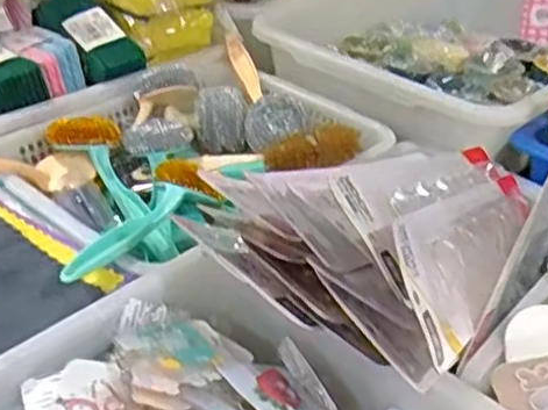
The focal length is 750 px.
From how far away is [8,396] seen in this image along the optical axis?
0.522 metres

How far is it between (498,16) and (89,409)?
1.071 metres

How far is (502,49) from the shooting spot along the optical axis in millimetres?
1155

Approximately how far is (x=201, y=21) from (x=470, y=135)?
40.1 centimetres

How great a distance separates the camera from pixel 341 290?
1.695 ft

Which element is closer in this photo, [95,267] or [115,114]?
[95,267]

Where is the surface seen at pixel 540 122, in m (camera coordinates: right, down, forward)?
(0.306, -0.094, 0.867)

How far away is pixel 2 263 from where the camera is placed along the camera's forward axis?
2.123ft

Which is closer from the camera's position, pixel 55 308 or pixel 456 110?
pixel 55 308

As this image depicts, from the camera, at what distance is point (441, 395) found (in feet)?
1.806

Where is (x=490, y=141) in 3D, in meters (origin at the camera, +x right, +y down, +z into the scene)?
(0.251, -0.074, 0.876)

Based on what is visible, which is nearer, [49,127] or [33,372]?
[33,372]

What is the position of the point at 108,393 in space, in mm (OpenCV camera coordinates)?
(-119, 136, 536)

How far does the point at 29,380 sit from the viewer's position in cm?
53.4

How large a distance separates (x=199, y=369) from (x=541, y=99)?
0.528m

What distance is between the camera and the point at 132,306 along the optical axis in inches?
23.54

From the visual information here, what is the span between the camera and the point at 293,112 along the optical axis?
2.910 feet

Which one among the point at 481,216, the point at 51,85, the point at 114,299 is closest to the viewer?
the point at 114,299

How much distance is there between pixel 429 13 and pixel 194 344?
91.7cm

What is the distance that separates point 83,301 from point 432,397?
0.925 ft

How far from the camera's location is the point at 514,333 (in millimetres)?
589

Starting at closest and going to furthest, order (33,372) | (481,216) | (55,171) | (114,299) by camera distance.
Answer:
1. (33,372)
2. (114,299)
3. (481,216)
4. (55,171)

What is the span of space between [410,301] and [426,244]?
0.063m
